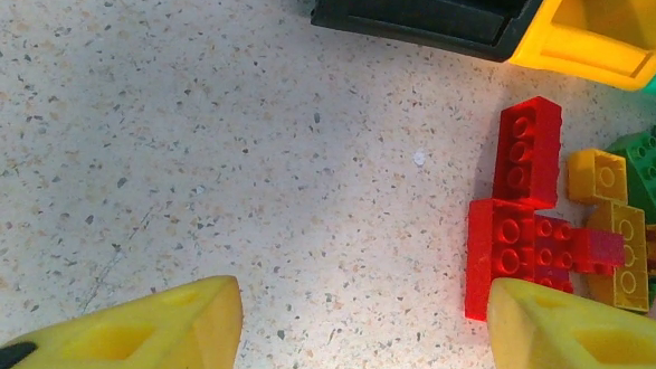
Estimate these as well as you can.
Query: What lateral offset do the fingertips have to make up to be aligned with the yellow bin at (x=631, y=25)?
Result: 18.8 centimetres right
Query: Along the viewing direction, how far away is the yellow bin?
Result: about 30.3 centimetres
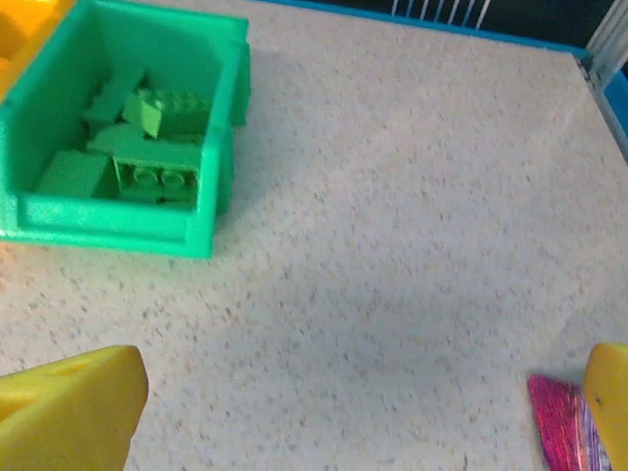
Query: What lateral offset do the fingertips have to make up to be aligned with the green container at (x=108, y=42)?
Result: 19.1 centimetres left
Query: Along the viewing direction, how far away is the green container?
Result: about 33.3 centimetres
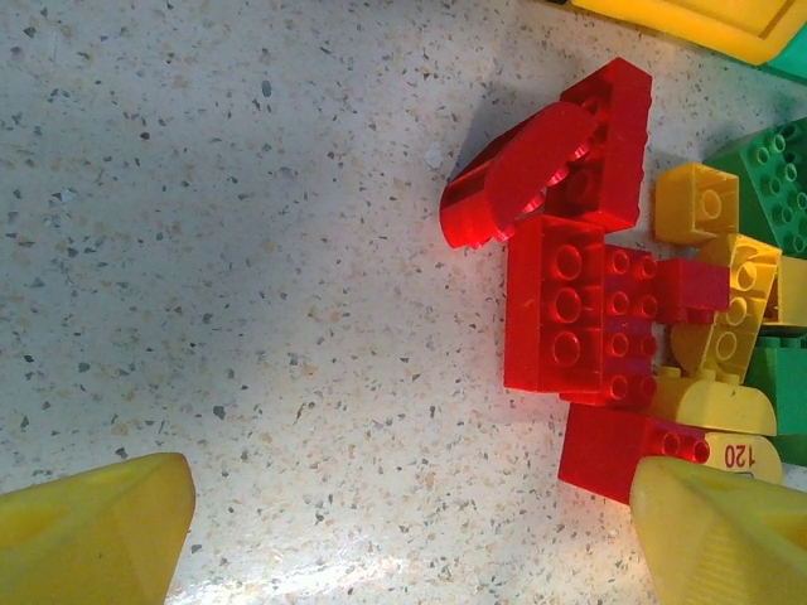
Query: What lateral offset do the fingertips have to make up to be aligned with the red lego at (x=499, y=188)?
Result: 2.8 centimetres right
Query: Along the viewing direction, how far away is the red lego at (x=499, y=188)?
Result: about 15.9 centimetres
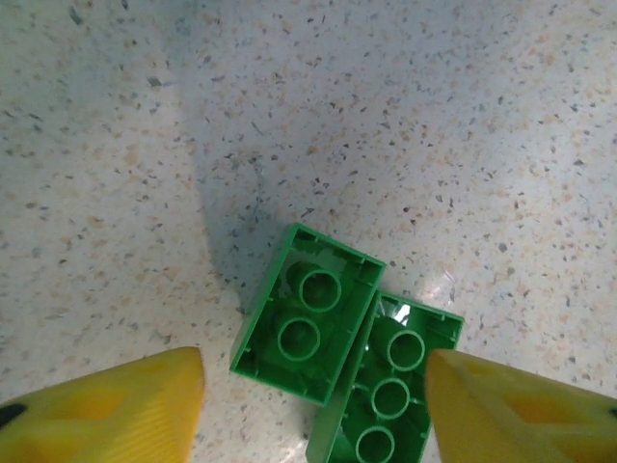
Query: What lateral offset do the fingertips have to make up to be aligned with the green brick at (x=296, y=337)?
Result: 0.5 centimetres left
Query: Along the viewing direction, how far away is the green brick at (x=296, y=337)?
Result: about 11.8 centimetres
